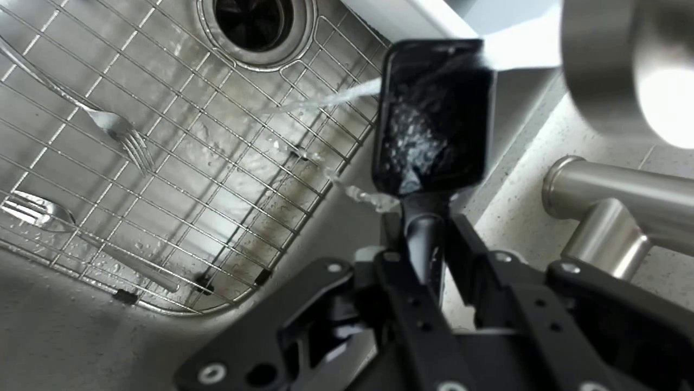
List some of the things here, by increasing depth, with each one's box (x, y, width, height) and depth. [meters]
stainless steel faucet: [542, 156, 152, 124]; 0.278 m
metal fork: [1, 191, 178, 101]; 0.387 m
metal fork: [0, 37, 154, 138]; 0.388 m
metal sink drain: [198, 0, 119, 71]; 0.435 m
metal sink rack: [0, 0, 388, 315]; 0.457 m
stainless steel sink: [0, 0, 556, 390]; 0.461 m

